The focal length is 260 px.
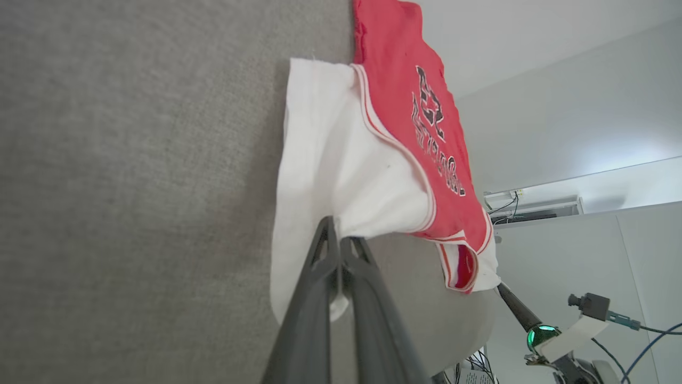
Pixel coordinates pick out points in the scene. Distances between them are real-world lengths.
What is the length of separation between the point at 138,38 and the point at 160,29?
10mm

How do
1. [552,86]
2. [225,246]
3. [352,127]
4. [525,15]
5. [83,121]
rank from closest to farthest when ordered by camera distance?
1. [83,121]
2. [225,246]
3. [352,127]
4. [525,15]
5. [552,86]

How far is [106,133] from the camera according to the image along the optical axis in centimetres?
8.7

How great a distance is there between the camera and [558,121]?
0.944m

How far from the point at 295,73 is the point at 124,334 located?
136 millimetres

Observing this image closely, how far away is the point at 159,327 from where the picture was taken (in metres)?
0.097

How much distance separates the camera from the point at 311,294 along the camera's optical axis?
0.222ft

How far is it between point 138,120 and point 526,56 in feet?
2.738

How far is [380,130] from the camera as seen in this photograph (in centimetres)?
16.8

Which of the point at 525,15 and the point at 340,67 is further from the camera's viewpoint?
the point at 525,15

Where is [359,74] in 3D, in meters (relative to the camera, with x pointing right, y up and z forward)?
(0.013, 0.071, 0.170)

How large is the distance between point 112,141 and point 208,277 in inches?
2.45

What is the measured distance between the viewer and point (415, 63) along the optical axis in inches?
10.56

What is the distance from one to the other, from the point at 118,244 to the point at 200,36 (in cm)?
8.9

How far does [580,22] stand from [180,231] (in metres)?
0.841

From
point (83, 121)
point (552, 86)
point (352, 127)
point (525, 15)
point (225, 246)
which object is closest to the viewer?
point (83, 121)

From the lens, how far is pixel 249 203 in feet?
0.403

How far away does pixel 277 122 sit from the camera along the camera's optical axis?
0.449 feet

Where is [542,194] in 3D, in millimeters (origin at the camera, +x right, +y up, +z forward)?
(1234, -58, 1583)

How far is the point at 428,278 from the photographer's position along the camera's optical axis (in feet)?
0.880

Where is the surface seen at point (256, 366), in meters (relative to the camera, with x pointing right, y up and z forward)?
(-0.040, -0.088, 0.125)

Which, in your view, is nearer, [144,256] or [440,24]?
[144,256]
